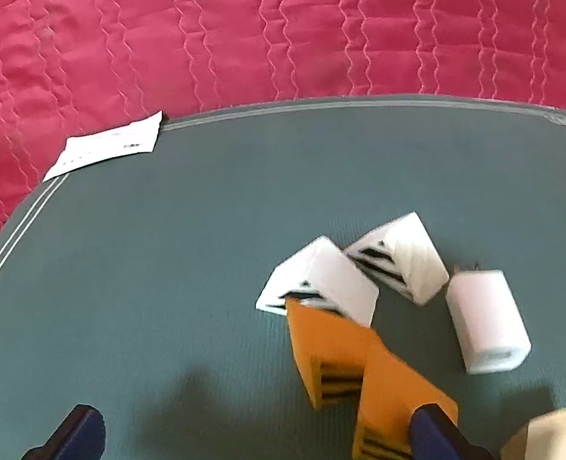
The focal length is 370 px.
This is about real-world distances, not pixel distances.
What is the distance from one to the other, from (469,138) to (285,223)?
0.24m

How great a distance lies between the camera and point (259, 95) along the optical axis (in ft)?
1.53

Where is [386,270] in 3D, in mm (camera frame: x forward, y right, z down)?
(184, 53, 19)

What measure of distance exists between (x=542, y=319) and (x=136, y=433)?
0.687ft

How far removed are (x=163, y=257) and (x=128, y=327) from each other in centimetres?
5.8

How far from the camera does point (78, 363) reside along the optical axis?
166mm

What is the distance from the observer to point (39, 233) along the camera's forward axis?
11.27 inches

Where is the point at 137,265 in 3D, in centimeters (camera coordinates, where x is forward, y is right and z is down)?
(22.7, -9.3, 2.1)

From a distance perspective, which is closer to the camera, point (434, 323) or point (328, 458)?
point (328, 458)

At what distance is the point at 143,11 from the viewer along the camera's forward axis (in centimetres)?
39.4

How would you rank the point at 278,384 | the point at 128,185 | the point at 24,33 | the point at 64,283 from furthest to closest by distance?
the point at 24,33, the point at 128,185, the point at 64,283, the point at 278,384

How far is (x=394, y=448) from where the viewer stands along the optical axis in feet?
0.33

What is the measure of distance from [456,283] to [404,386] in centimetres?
7.0

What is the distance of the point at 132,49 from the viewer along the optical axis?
1.371ft

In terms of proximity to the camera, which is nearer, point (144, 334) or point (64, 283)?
point (144, 334)

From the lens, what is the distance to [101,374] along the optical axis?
0.524 feet

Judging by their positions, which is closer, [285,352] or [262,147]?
[285,352]

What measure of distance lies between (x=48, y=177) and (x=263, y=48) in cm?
30.6

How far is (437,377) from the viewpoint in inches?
5.64

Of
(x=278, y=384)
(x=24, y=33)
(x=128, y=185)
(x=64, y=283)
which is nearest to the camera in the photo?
(x=278, y=384)

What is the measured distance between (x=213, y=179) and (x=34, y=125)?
13.74 inches

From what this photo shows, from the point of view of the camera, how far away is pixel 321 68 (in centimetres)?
45.5

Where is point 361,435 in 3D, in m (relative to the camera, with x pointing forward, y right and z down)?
(0.100, 0.025, 0.062)
